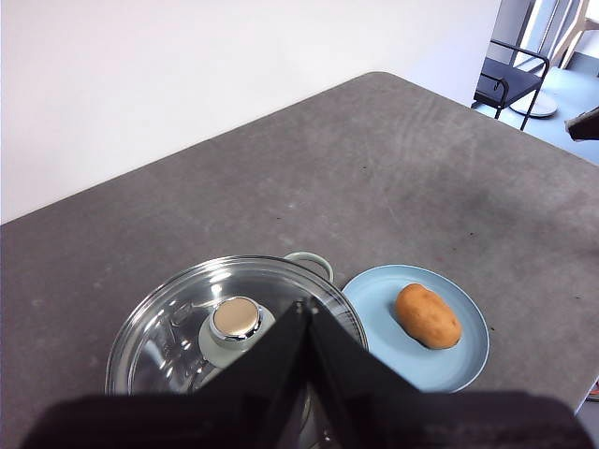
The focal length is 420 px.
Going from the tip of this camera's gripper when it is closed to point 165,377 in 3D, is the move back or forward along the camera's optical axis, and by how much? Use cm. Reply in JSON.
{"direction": "forward", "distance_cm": 28.3}

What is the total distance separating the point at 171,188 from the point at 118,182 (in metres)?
0.104

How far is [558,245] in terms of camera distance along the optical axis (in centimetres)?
70.4

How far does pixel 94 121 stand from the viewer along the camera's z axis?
0.735m

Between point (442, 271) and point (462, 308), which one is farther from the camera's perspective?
point (442, 271)

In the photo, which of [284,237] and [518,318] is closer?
[518,318]

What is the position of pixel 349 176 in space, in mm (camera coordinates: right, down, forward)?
(84, -96, 832)

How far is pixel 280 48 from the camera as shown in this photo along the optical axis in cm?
93.3

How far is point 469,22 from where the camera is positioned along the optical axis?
1.425m

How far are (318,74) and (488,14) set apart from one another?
0.815 m

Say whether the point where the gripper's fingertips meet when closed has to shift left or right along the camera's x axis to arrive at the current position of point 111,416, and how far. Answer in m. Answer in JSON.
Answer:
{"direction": "left", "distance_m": 0.024}

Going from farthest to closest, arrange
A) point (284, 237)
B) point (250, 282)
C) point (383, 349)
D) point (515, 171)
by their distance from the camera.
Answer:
point (515, 171) → point (284, 237) → point (383, 349) → point (250, 282)

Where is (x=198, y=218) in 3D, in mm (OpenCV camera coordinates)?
(-187, -12, 737)

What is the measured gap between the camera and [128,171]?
83.0cm

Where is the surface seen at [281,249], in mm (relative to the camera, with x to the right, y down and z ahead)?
(-41, 39, 689)

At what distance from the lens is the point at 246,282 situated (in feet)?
1.575

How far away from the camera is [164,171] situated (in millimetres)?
834

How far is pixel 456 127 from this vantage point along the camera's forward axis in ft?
3.188

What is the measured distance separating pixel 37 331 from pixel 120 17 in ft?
1.600

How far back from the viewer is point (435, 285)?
620 mm

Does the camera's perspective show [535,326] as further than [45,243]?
No

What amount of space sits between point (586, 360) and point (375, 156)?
50.7 cm

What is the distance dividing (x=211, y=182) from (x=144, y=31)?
10.87 inches

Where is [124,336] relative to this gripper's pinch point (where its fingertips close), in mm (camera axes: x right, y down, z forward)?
(-175, 81, 280)

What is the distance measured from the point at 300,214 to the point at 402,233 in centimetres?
17.9

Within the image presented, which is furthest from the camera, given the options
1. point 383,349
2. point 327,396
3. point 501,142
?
point 501,142

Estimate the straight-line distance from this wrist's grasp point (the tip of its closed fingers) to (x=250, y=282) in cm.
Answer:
35.6
